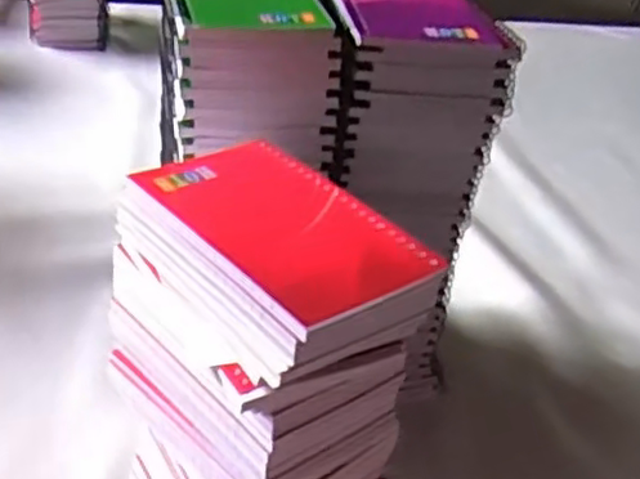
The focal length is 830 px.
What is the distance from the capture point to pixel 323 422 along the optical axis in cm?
36.5

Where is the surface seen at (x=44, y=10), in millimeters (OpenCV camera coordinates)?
(-345, -286, 1026)

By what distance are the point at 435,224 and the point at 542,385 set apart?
18.5 cm

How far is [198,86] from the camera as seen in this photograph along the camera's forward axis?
1.453ft

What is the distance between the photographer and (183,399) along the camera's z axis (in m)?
0.392

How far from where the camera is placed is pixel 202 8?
0.433 metres

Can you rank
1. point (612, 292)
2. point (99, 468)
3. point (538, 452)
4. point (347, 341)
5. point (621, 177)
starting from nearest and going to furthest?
1. point (347, 341)
2. point (99, 468)
3. point (538, 452)
4. point (612, 292)
5. point (621, 177)

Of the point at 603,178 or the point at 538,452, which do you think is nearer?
the point at 538,452

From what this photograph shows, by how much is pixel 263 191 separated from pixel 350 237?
0.054 m

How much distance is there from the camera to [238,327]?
13.08 inches

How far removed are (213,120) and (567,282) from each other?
16.54 inches

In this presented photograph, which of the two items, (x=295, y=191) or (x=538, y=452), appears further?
(x=538, y=452)

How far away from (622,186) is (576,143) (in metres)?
0.093

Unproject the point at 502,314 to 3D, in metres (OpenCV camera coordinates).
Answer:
(0.153, 0.063, 0.702)

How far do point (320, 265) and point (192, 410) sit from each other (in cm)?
10.8

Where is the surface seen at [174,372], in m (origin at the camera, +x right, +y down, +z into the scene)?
(-0.069, 0.063, 0.394)

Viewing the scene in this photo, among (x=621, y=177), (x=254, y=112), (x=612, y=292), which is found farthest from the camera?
(x=621, y=177)

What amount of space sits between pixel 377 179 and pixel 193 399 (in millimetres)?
187

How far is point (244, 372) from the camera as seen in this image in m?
0.333

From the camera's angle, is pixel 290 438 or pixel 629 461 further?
pixel 629 461

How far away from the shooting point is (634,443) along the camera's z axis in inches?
22.58

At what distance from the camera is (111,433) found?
547mm

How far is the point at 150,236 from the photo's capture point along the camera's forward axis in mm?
377
